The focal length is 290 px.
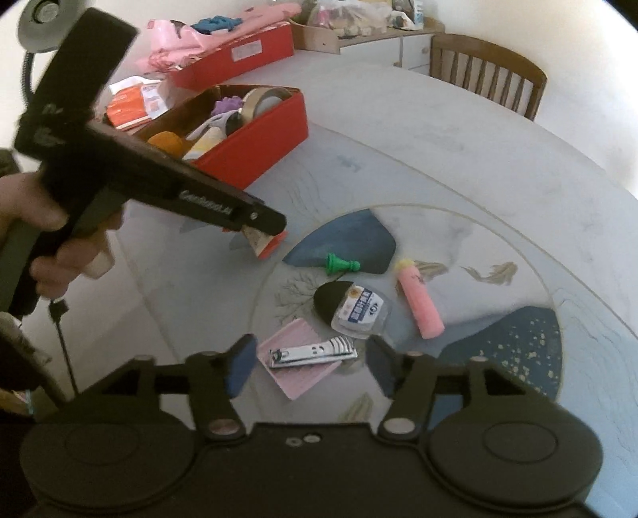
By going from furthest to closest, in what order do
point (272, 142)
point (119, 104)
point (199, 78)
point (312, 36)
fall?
point (312, 36) > point (199, 78) > point (119, 104) > point (272, 142)

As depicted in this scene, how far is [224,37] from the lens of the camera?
416 mm

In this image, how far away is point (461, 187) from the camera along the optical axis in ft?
0.90

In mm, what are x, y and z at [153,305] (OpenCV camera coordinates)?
(-140, 29, 235)

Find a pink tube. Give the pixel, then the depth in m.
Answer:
(421, 305), 0.195 m

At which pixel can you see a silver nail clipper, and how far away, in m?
[313,353], 0.193 m

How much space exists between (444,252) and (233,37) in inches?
21.48

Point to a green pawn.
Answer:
(341,264)

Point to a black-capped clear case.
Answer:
[353, 311]

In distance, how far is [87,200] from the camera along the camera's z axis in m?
0.12

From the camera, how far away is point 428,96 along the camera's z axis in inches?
16.17

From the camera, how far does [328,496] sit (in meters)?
0.04

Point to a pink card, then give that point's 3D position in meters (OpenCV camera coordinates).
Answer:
[297,369], at (-0.010, 0.065, 0.193)

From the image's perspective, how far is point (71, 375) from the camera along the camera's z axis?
0.20 meters

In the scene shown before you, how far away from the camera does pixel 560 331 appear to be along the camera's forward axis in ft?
0.58

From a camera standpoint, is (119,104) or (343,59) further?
(343,59)

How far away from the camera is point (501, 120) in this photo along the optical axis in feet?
1.17

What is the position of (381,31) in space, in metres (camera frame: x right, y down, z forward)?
(0.208, -0.723, 0.652)

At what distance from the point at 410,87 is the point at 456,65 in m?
0.69

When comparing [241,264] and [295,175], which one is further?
[295,175]

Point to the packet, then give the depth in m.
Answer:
(265, 241), 0.227 m

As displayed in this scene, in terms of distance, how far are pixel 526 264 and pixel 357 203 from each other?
171 millimetres
